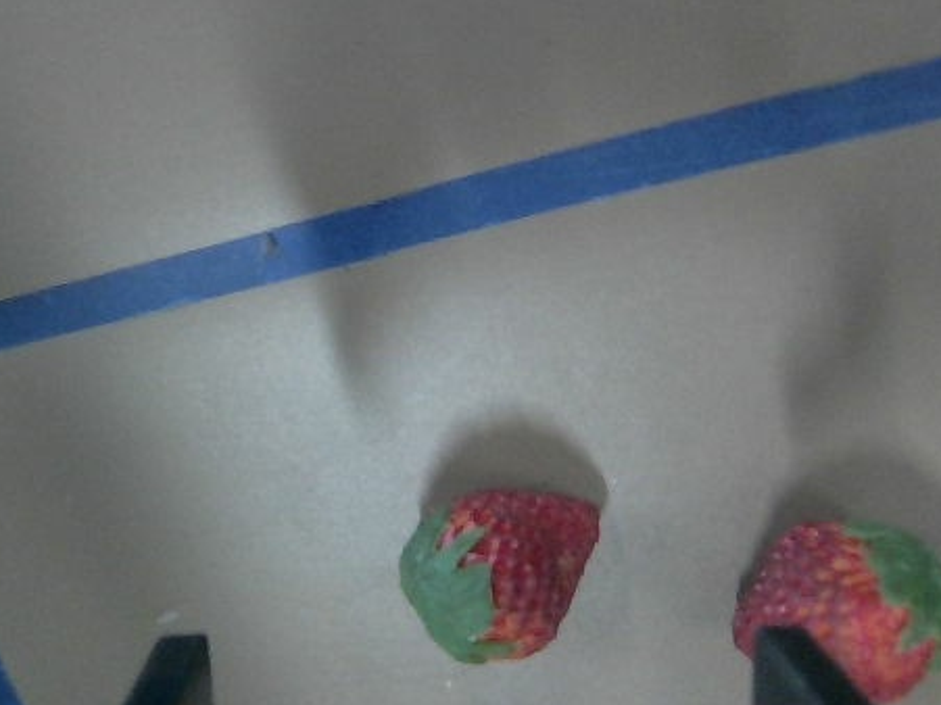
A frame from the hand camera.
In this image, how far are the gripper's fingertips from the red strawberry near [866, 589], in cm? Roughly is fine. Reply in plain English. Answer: Something like 7 centimetres.
